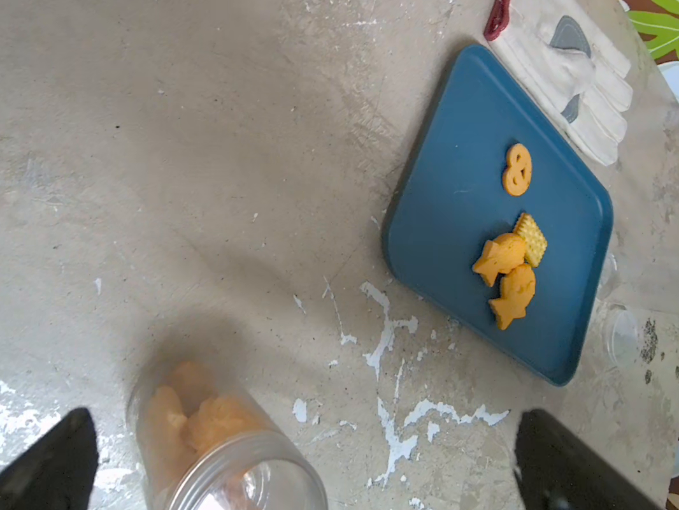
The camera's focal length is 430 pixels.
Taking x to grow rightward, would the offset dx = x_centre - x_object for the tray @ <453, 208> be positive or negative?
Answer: Negative
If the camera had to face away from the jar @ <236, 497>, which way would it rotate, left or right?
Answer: Right
